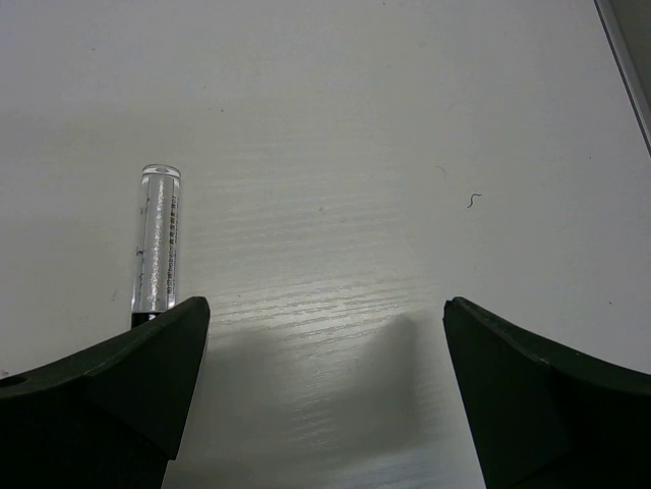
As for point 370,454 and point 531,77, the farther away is point 531,77.
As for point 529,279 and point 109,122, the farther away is point 529,279.
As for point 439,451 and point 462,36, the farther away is point 462,36.
